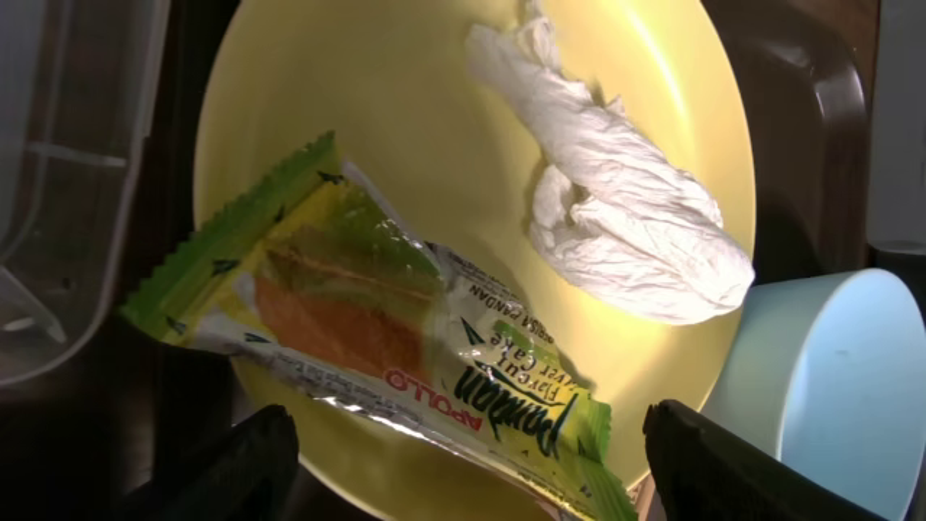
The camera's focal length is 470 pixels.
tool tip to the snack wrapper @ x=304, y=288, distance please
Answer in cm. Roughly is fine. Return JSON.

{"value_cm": 4}

